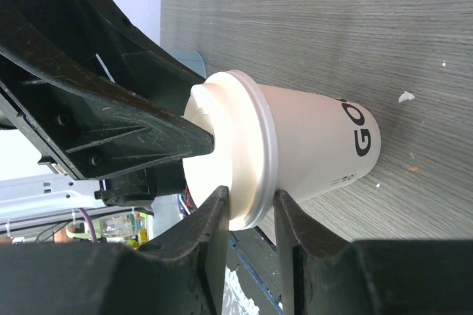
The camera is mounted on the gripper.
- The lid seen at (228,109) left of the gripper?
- Yes
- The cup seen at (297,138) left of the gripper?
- No
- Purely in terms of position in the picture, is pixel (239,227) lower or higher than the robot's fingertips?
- In the picture, pixel (239,227) appears lower than the robot's fingertips.
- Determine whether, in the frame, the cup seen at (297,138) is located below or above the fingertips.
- The cup seen at (297,138) appears above the fingertips in the frame.
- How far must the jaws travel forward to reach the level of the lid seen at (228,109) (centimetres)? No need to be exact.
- Something like 2 cm.
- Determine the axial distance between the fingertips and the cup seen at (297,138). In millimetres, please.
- Roughly 18 mm.
